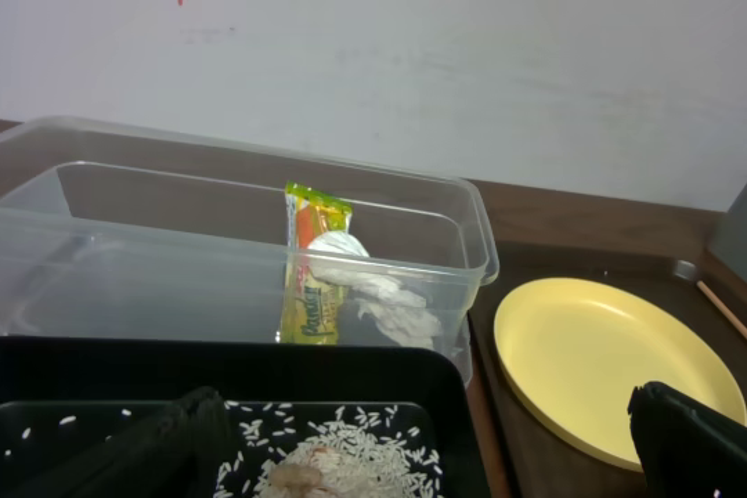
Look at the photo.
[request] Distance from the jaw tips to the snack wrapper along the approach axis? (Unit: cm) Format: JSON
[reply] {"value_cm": 24.9}
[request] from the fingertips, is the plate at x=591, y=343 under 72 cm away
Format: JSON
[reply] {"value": true}
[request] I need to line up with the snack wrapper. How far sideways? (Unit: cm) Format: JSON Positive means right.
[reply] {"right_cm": -8.1}
